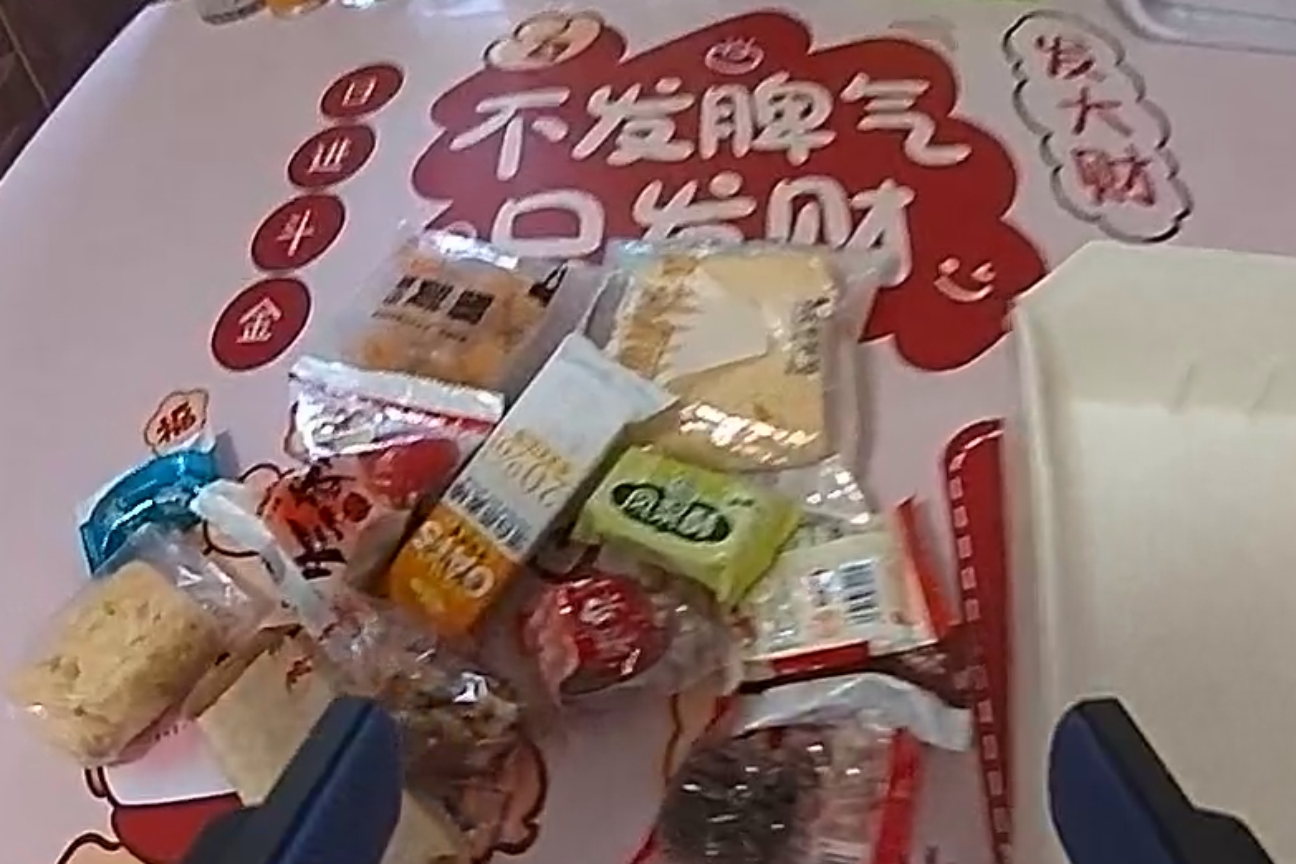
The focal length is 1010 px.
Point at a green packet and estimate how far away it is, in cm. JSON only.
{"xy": [704, 527], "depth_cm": 34.4}
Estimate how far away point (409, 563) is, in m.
0.36
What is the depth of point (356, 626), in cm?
32.7
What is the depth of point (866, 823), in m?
0.31
